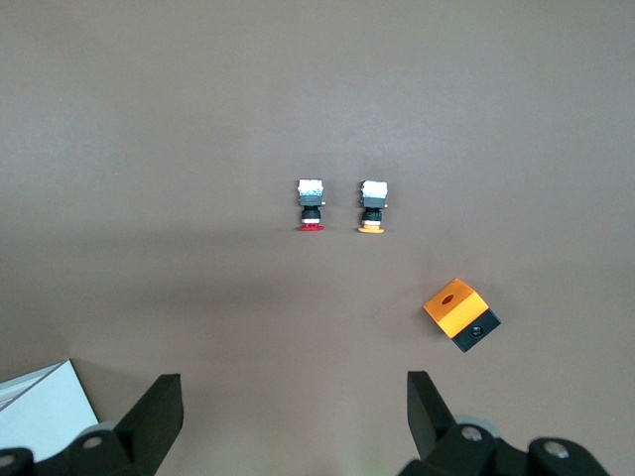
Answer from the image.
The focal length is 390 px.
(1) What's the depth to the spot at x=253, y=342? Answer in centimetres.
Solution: About 62.7 centimetres from the camera.
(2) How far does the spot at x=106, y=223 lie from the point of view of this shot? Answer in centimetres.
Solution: 59.0 centimetres or so.
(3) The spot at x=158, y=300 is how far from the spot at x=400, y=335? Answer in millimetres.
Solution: Somewhere around 395 millimetres.
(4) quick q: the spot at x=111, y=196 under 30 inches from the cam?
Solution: Yes.
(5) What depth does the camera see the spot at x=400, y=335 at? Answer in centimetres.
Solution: Somewhere near 62.9 centimetres.
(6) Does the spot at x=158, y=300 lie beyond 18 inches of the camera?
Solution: Yes.
